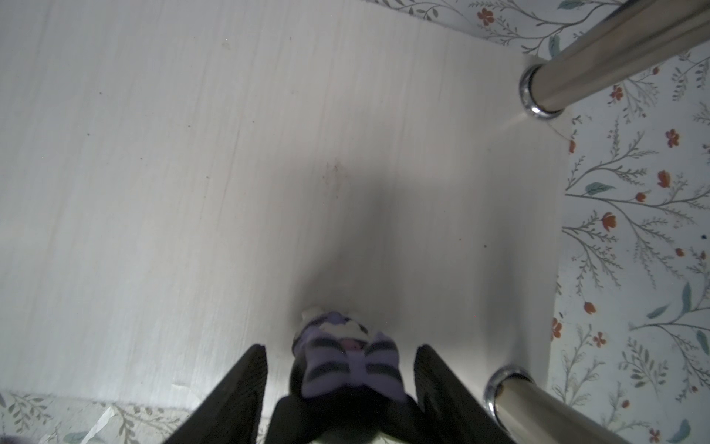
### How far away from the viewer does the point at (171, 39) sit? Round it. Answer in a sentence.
The estimated depth of the point at (171, 39) from the camera is 0.12 metres.

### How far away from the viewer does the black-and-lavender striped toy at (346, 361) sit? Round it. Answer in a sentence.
The estimated depth of the black-and-lavender striped toy at (346, 361) from the camera is 0.07 metres.

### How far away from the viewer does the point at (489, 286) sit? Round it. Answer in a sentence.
The estimated depth of the point at (489, 286) from the camera is 0.13 metres.

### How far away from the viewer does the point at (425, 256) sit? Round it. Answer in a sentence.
The estimated depth of the point at (425, 256) from the camera is 0.13 metres.

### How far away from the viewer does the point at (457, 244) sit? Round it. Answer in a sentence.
The estimated depth of the point at (457, 244) from the camera is 0.13 metres.

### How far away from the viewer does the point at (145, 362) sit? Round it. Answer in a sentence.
The estimated depth of the point at (145, 362) from the camera is 0.11 metres.

